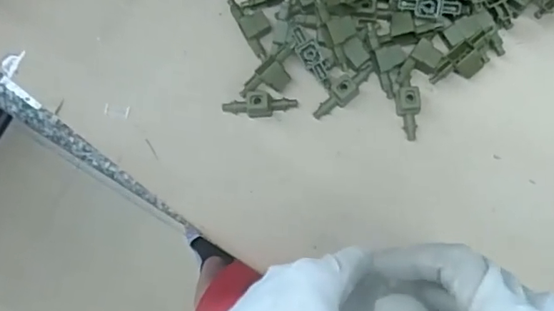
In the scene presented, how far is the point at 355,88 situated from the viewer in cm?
47.5

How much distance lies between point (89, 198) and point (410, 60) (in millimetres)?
962

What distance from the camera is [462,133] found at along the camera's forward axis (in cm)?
47.7

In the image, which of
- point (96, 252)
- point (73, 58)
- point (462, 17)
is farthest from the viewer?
point (96, 252)

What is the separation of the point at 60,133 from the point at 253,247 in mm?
219

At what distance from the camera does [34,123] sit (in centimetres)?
52.3

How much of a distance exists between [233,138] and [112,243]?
0.841 m

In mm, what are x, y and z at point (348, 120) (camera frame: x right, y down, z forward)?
(66, -32, 492)

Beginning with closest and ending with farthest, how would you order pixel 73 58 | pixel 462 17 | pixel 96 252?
pixel 462 17 → pixel 73 58 → pixel 96 252

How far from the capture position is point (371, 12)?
481 mm

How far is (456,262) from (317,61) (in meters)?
0.279

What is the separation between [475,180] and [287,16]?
22.5 cm

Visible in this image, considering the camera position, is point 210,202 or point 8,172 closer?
point 210,202

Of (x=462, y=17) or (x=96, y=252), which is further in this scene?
(x=96, y=252)

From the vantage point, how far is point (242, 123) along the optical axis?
499 millimetres

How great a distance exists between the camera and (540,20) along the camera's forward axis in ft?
1.577

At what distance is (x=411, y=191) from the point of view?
0.482 meters

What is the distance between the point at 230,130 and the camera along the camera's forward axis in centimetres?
49.9

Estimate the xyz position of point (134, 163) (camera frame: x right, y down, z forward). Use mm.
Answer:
(-135, 8, 508)

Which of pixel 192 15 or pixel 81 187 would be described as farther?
pixel 81 187

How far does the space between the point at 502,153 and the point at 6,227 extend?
1.121m

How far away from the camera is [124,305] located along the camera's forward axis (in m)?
1.214

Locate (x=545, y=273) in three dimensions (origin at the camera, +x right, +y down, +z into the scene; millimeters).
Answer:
(232, 102, 462)
